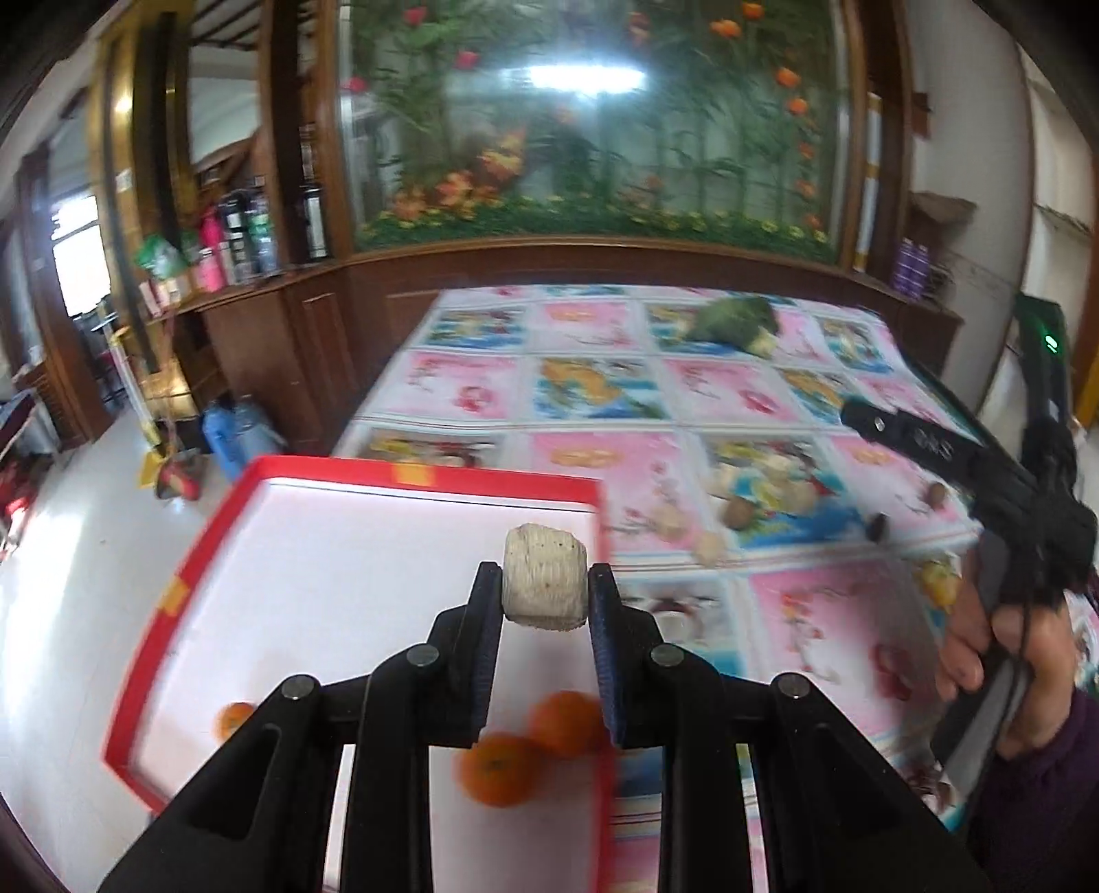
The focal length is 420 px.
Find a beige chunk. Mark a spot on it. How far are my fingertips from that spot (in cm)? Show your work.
Where the fingertips would meet: at (544, 575), depth ≈ 13.1 cm
Beige chunk: at (543, 559), depth ≈ 11.2 cm
Ahead = object depth − fingertip depth = 11.2 − 13.1 = -1.9 cm
Right of the fingertips ≈ 0.0 cm
Down from the fingertips ≈ -0.9 cm
Distance = √(ahead² + right² + down²) = √((-1.9)² + 0.0² + (-0.9)²) = 2.1 cm
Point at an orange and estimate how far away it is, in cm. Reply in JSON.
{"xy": [501, 767], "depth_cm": 13.2}
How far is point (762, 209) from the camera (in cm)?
111.8
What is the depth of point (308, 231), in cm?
119.7
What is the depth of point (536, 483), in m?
0.271
